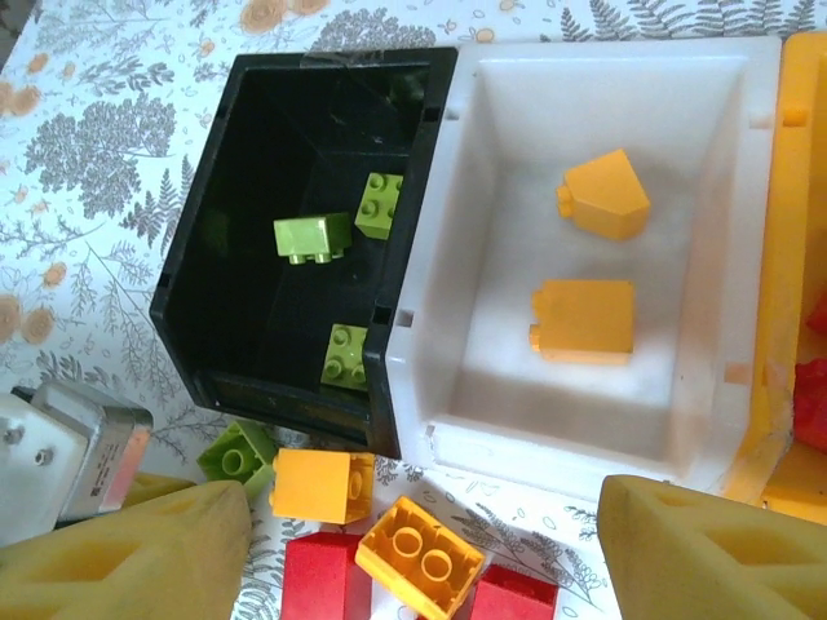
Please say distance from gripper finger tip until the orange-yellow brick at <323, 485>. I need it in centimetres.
About 15.6 centimetres.
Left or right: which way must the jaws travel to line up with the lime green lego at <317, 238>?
Left.
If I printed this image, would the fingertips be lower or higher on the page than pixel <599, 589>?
Higher.
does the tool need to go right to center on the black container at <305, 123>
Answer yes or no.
No.
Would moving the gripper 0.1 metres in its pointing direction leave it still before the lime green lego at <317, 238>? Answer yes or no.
Yes.
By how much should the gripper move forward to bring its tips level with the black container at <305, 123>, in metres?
About 0.236 metres.
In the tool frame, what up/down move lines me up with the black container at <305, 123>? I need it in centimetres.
Up: 4.7 centimetres.
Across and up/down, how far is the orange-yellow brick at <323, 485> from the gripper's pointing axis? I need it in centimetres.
Left: 4.4 centimetres, down: 10.2 centimetres.
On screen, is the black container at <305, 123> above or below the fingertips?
Above.
